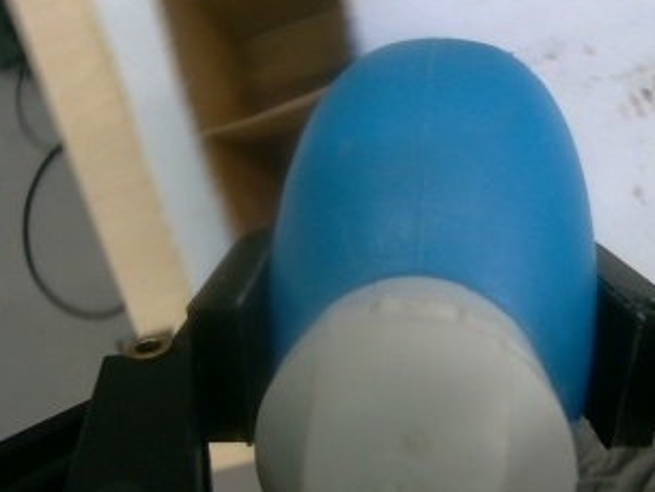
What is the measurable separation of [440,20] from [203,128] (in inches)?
9.29

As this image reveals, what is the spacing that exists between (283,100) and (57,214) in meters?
1.00

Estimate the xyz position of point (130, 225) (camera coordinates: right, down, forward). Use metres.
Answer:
(-0.192, -0.020, 0.475)

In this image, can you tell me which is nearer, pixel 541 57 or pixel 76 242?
pixel 541 57

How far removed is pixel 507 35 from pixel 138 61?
329 mm

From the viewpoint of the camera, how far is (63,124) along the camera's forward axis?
46.9 cm

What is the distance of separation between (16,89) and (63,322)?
0.57 m

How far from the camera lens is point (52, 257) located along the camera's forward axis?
1.22 m

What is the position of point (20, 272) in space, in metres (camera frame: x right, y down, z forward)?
(-0.771, 0.068, 1.238)

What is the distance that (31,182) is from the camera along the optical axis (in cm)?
119.3

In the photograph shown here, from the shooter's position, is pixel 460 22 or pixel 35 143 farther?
pixel 35 143

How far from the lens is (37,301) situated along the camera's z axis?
1.24 m

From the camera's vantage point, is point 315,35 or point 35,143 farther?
point 35,143

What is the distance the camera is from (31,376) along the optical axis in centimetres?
127.7

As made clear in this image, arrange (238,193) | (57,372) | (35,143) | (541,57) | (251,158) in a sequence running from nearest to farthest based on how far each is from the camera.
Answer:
(238,193) → (251,158) → (541,57) → (35,143) → (57,372)

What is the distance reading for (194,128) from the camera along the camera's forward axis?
0.26 metres

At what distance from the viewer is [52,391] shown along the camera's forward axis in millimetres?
1273

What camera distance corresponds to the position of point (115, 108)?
45.5 centimetres

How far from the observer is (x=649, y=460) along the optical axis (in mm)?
487

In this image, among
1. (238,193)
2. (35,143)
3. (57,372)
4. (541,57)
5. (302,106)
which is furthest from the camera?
(57,372)

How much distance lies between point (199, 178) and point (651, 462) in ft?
1.86

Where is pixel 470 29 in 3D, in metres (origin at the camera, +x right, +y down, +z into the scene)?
(0.121, -0.182, 0.382)

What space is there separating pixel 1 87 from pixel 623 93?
4.324 ft
